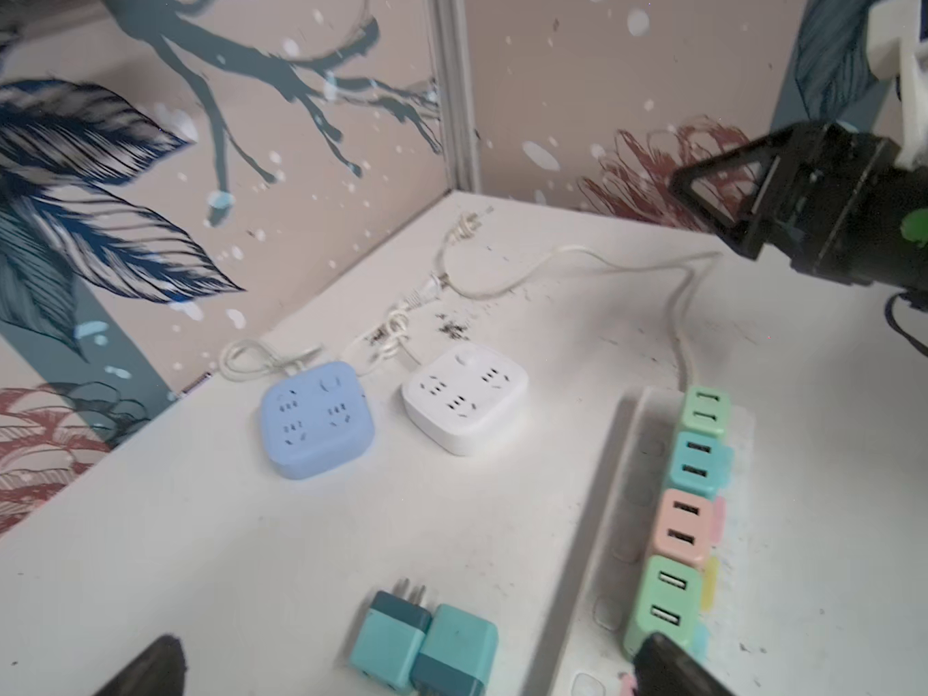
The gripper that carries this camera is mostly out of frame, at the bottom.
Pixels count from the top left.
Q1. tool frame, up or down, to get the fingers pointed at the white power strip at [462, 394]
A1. down

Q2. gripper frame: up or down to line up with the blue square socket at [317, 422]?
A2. down

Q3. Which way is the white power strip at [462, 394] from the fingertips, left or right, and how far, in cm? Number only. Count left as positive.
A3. -5.4

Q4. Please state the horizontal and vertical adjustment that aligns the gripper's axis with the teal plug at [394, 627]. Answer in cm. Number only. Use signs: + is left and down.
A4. 0.6, 16.8

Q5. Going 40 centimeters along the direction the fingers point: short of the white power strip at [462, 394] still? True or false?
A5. false

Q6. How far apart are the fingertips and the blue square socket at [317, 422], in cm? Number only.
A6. 33.7

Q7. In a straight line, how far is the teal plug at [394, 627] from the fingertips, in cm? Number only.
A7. 21.6

